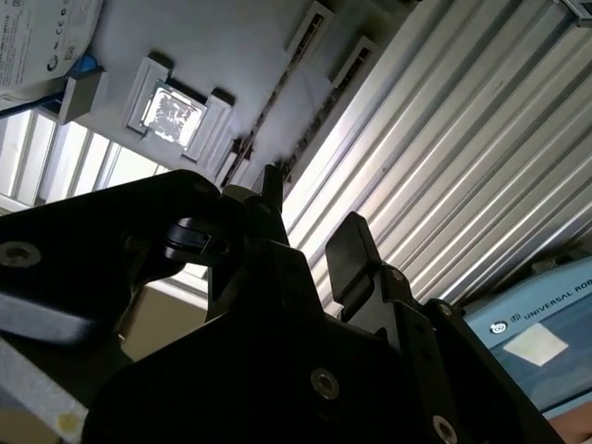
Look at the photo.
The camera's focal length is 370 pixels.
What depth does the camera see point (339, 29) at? around 24.2cm
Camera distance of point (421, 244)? around 34.3cm
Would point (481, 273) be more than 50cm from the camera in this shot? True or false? false
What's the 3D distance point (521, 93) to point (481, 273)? around 17.3cm
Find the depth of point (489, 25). around 24.9cm
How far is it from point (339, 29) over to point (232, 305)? around 21.7cm
